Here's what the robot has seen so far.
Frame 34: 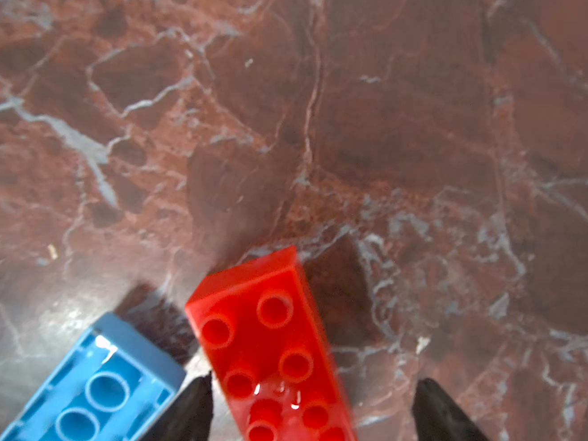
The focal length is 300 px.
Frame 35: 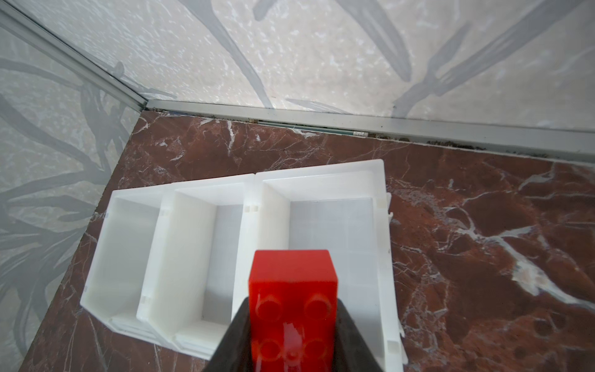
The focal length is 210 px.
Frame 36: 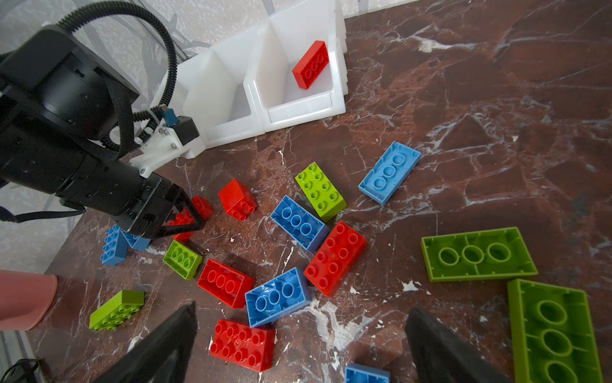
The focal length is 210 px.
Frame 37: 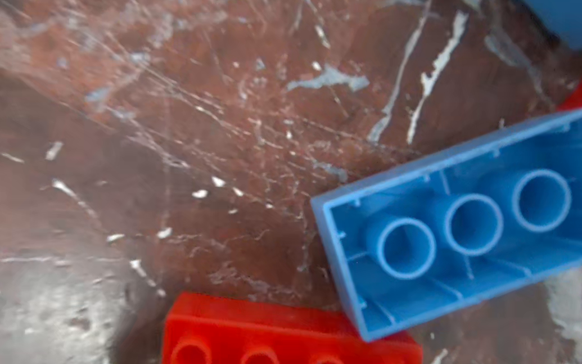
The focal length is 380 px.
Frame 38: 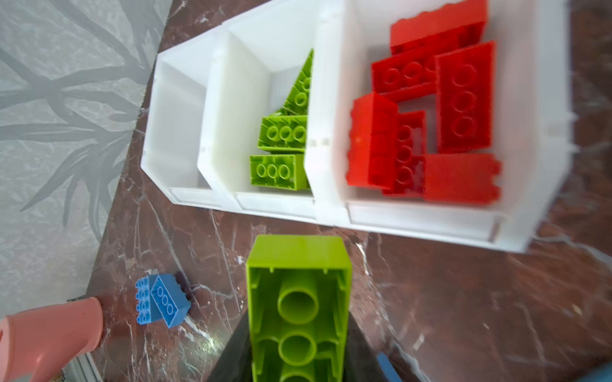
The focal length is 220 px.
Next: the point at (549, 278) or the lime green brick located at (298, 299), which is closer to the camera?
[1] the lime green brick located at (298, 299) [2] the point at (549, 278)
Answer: 1
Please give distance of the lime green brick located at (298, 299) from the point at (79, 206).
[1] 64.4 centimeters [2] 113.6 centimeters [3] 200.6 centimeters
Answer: 1
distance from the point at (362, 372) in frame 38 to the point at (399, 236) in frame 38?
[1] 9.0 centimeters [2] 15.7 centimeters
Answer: 2
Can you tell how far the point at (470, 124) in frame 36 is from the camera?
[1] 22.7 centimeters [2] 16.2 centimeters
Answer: 1
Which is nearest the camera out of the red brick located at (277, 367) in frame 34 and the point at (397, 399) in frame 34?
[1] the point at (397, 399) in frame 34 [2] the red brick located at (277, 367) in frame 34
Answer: 2
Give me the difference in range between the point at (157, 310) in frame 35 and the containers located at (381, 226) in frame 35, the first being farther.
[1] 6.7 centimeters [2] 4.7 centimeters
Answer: 1
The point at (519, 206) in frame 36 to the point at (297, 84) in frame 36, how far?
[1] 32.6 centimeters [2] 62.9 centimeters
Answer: 1
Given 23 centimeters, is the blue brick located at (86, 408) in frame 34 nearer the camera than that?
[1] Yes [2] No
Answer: 1
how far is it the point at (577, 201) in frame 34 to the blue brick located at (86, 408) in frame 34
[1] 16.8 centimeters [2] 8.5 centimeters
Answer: 1
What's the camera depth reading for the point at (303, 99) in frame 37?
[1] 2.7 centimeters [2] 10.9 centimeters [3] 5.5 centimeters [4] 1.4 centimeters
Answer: 2
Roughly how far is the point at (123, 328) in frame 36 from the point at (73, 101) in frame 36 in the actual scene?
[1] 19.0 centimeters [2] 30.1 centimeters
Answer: 2
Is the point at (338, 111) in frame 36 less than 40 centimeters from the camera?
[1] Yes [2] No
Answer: 1
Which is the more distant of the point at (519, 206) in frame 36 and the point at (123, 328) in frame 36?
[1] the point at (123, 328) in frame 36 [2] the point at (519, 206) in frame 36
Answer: 1
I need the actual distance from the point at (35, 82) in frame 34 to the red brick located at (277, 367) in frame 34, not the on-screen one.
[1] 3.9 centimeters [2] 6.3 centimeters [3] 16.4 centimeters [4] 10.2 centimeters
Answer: 4
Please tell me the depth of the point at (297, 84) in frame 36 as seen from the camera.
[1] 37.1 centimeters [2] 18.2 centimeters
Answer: 1
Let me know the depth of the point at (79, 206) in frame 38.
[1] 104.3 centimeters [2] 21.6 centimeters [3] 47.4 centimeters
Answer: 3
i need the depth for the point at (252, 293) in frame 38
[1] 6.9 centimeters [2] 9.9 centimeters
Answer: 1
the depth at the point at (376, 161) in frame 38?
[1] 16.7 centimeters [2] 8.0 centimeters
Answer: 1
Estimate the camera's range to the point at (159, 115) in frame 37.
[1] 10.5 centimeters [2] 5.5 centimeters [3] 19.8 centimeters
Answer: 1
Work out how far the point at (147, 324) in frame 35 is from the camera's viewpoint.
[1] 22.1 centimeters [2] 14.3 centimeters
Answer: 1
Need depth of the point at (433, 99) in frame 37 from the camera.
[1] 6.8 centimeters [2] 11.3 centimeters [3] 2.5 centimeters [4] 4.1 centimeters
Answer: 2
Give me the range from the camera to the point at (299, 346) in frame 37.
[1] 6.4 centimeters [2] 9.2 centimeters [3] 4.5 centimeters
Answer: 2
